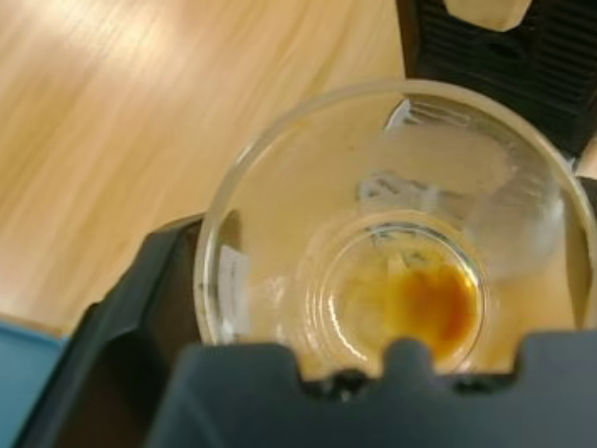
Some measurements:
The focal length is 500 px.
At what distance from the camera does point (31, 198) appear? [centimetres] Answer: ~29.3cm
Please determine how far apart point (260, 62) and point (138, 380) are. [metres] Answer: ~0.226m
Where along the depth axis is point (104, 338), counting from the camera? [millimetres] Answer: ~83mm
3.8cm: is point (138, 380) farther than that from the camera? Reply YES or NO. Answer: YES
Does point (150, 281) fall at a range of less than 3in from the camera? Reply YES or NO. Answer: NO
